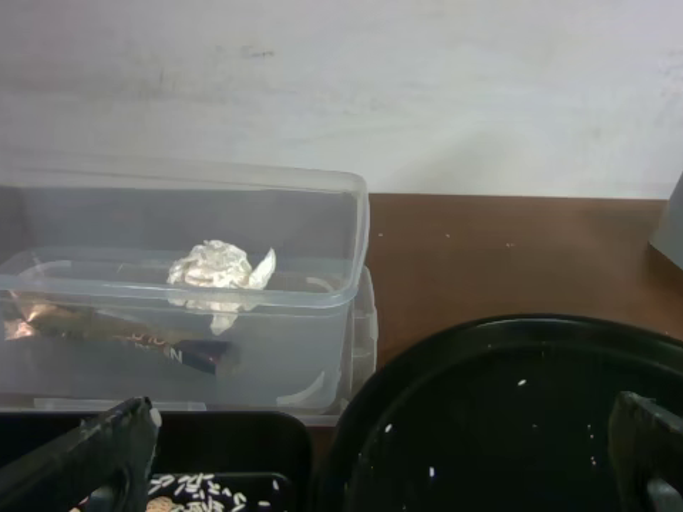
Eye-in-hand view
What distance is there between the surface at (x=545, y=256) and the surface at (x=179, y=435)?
Measured point to point, the surface at (x=545, y=256) and the surface at (x=179, y=435) are 16.1 inches apart.
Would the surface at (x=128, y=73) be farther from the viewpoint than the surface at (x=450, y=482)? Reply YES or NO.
YES
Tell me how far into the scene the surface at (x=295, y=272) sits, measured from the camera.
The estimated depth of the surface at (x=295, y=272) from the camera is 17.5 inches.
